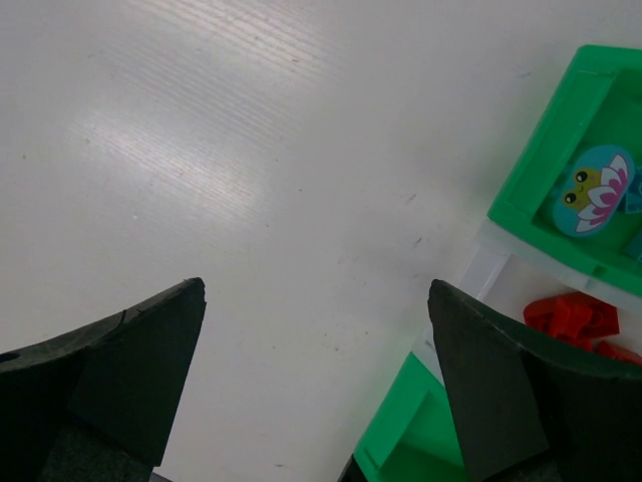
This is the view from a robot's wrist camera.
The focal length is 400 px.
How far from the camera would you say pixel (598, 148) is?

Around 248 mm

If you stretched a string from pixel (598, 148) straight to pixel (13, 258), how long would it be?

Around 492 mm

what is distance of pixel (322, 80) to the camera

Around 288 mm

Let me know the depth of pixel (432, 65).

Around 276 mm

Looking at this photo, what's the depth of pixel (87, 260)?

Around 360 mm

What distance is pixel (13, 258) from the camera at?

Around 369 mm

